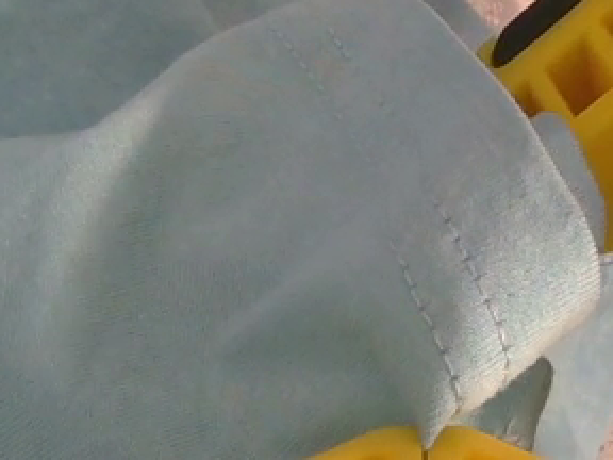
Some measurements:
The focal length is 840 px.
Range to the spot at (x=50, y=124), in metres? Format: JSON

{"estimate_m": 0.159}

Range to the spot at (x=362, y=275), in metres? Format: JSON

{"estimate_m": 0.092}

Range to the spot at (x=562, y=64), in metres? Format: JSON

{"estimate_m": 0.118}

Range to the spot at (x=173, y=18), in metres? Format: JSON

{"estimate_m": 0.167}

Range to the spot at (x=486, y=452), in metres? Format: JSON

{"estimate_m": 0.083}

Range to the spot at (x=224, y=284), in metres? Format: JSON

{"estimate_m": 0.105}

